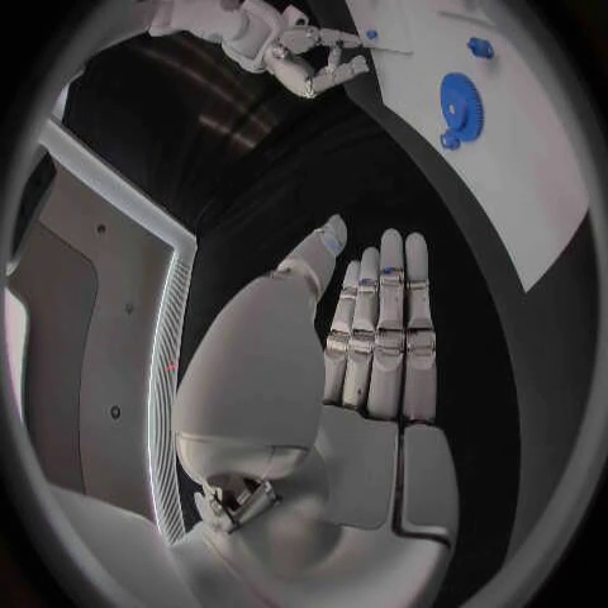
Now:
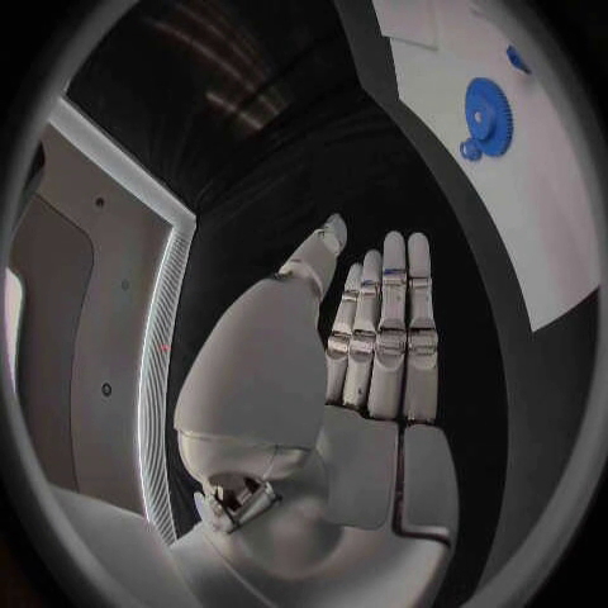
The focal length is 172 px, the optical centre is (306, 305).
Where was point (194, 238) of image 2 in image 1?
[195, 259]
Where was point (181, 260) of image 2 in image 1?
[184, 282]
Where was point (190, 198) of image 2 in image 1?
[190, 220]
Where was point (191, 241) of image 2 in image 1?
[193, 262]
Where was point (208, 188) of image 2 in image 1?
[207, 208]
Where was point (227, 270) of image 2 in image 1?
[230, 287]
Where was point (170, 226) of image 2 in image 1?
[171, 248]
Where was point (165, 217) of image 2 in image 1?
[165, 240]
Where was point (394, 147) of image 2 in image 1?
[385, 150]
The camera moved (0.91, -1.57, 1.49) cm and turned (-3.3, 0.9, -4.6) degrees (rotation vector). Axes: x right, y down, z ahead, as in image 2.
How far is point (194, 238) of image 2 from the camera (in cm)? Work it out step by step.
Same point in image 1: (195, 259)
Lens distortion: too large to triangulate
Depth ~ 141.9 cm
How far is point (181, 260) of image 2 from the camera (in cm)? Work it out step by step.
Same point in image 1: (184, 282)
Lens distortion: too large to triangulate
Depth ~ 135.4 cm
